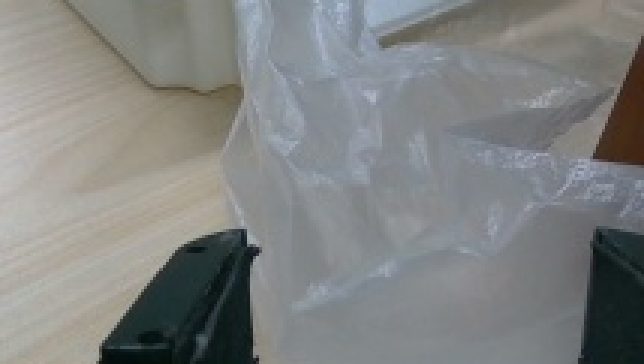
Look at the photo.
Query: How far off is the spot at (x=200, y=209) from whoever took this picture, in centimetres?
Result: 24.2 cm.
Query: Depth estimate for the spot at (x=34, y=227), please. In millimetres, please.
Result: 234 mm.
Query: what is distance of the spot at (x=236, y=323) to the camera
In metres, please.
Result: 0.091 m.
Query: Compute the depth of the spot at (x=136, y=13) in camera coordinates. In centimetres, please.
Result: 25.4 cm.
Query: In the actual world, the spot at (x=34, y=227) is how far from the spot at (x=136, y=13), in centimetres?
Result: 8.7 cm.
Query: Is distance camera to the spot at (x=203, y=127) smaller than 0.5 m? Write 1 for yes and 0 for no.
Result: 1
